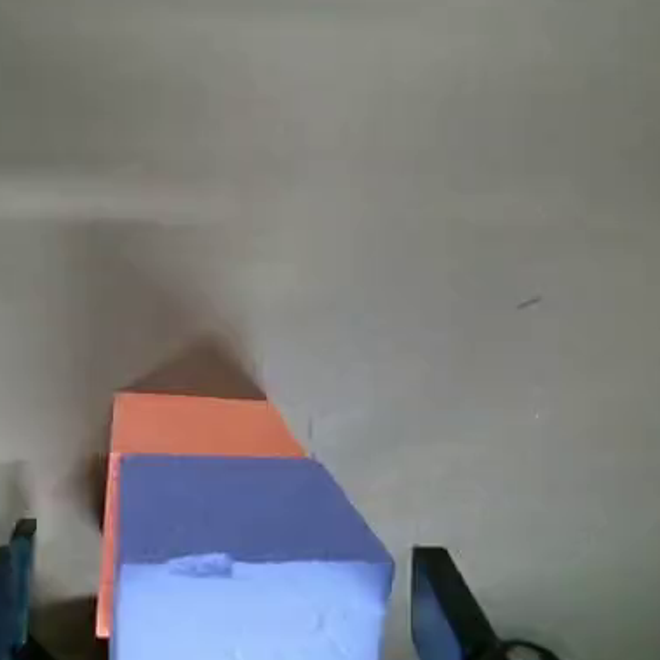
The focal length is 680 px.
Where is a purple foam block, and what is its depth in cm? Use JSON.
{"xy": [255, 579], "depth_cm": 13.3}
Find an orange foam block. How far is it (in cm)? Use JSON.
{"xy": [157, 425], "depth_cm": 21.8}
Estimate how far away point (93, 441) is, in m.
0.254
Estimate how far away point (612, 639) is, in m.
0.317
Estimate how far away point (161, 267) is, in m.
0.248
